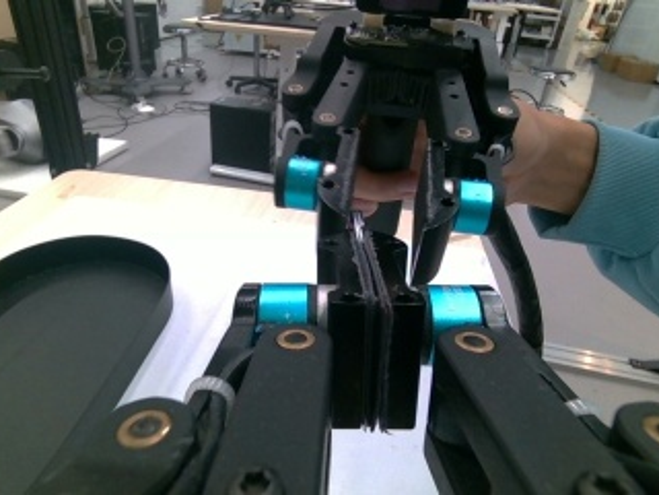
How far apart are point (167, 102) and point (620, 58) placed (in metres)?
3.945

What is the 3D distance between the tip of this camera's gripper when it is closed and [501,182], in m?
0.053

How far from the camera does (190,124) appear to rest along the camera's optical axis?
2806 millimetres

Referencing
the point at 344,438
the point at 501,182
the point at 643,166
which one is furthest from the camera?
the point at 344,438

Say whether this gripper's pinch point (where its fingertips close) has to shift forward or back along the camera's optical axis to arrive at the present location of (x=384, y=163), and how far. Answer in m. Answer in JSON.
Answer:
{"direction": "forward", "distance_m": 0.094}

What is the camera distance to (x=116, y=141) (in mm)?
2392

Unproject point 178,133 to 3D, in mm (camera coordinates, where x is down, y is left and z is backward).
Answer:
(-692, 917, -2659)

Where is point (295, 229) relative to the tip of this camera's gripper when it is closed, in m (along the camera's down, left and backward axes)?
(-0.027, 0.047, -0.410)

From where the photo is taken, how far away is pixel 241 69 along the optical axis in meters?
4.095

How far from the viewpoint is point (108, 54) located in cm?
317.4

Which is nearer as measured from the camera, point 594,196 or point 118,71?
point 594,196

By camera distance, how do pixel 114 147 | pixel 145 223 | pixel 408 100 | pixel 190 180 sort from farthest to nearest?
pixel 114 147 > pixel 190 180 > pixel 145 223 > pixel 408 100

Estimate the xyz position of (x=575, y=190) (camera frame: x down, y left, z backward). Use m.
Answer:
(-0.030, -0.130, -0.239)

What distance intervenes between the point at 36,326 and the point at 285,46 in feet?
5.705

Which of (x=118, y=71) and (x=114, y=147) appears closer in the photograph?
(x=114, y=147)

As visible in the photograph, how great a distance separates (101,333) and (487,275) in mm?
379

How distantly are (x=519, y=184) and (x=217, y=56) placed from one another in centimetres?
468.0

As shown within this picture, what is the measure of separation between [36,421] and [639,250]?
37.2 cm

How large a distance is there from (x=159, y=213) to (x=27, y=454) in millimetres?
320

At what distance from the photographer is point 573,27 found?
13.146 ft

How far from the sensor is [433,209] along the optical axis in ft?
0.402

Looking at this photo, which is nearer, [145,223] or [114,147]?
[145,223]

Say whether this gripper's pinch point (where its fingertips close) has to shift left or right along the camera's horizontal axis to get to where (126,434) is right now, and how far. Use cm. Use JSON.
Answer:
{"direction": "left", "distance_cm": 2.9}

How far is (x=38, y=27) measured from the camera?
1.117 metres

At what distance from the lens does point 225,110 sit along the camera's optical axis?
81.68 inches

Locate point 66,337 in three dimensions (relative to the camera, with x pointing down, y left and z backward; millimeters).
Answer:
(70, 205, -339)

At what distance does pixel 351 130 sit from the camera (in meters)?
0.145
